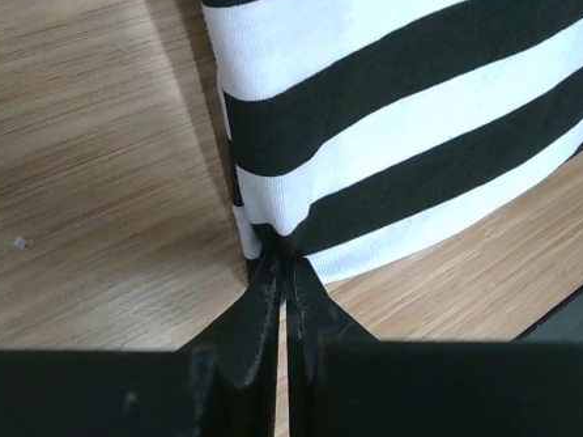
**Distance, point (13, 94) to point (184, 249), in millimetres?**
Roughly 56 mm

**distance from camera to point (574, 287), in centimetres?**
Roughly 32.4 cm

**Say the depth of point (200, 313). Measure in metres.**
Roughly 0.149 m

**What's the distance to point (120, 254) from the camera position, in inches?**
Roughly 4.9 in

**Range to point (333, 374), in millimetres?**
Roughly 36 mm

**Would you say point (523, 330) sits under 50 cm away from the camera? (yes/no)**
Yes

